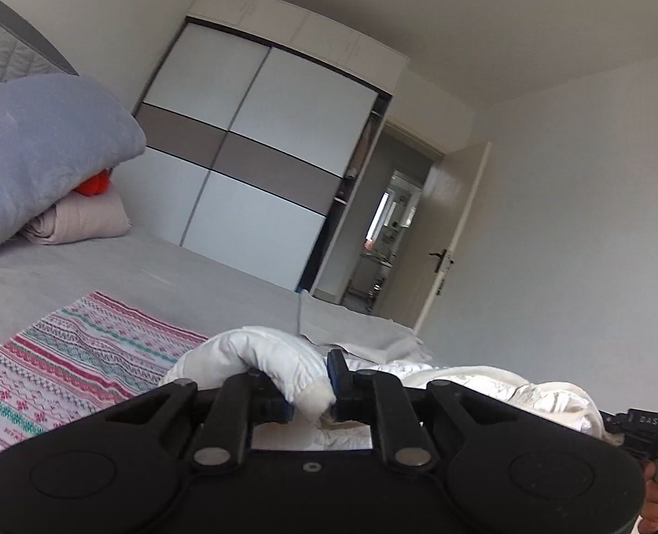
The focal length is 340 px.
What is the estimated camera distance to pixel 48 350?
1.196 ft

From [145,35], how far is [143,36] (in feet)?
0.07

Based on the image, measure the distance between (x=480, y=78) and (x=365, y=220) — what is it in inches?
87.80

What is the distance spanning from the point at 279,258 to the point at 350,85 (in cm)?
138.4

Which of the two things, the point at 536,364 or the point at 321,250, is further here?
the point at 321,250

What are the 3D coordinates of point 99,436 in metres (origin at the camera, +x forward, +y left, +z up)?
(0.054, 0.049, -0.036)

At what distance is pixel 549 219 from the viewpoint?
1674mm

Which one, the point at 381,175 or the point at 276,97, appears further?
the point at 381,175

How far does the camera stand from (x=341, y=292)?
13.780 feet

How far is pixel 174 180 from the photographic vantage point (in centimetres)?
212.6

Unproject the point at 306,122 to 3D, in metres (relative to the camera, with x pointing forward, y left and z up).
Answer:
(2.237, 0.151, 1.018)

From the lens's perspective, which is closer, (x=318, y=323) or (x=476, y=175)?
(x=318, y=323)

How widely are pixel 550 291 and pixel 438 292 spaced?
38.92 inches

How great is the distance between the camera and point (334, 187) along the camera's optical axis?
7.706ft

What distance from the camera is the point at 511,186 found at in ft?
6.78

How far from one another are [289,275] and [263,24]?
1.92 metres

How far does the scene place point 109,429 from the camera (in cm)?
5.8

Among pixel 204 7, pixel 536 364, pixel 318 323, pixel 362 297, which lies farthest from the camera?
pixel 362 297

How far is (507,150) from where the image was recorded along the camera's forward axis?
7.249 ft

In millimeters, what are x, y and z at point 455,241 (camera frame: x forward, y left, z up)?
(2357, -920, 191)

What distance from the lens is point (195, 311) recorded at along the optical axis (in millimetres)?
844

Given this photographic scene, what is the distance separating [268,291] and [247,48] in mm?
1866

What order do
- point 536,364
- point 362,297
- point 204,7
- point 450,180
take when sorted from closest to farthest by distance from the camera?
point 536,364 < point 204,7 < point 450,180 < point 362,297
